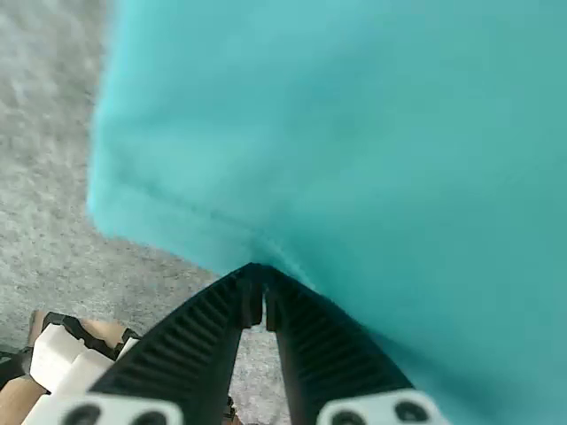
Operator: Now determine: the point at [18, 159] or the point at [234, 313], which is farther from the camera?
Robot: The point at [18, 159]
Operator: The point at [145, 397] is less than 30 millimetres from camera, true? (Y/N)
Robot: N
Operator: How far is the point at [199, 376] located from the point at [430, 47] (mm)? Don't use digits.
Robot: One hundred three millimetres
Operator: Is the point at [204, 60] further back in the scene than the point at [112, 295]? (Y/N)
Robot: N
